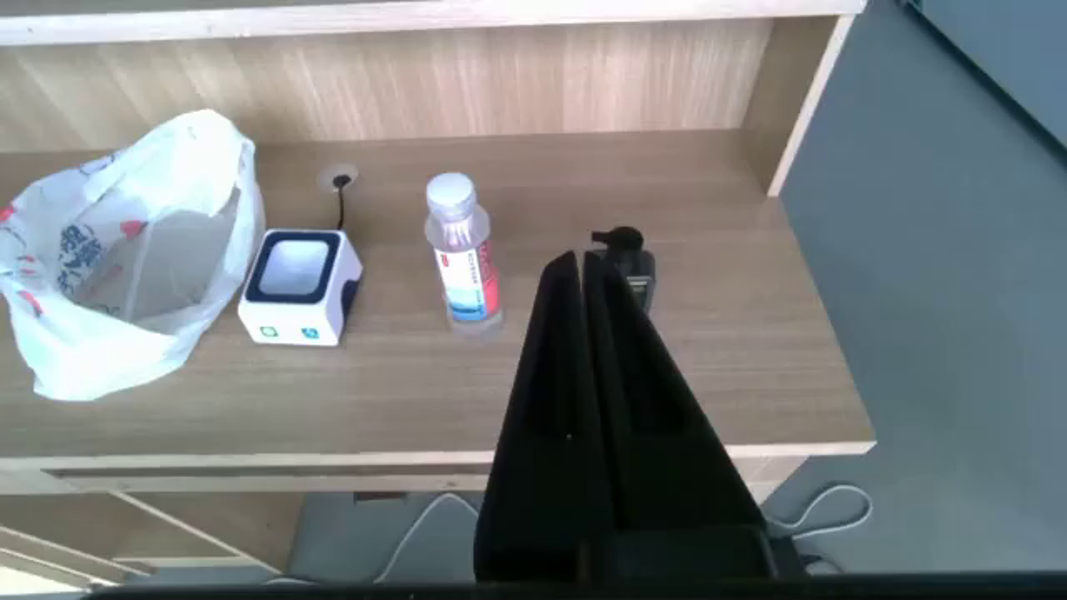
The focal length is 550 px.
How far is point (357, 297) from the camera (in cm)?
62.2
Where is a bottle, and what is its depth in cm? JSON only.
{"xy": [457, 222], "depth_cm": 44.7}
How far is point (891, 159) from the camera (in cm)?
169.2
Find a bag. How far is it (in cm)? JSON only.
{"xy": [130, 234], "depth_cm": 68.3}
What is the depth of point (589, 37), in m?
0.664
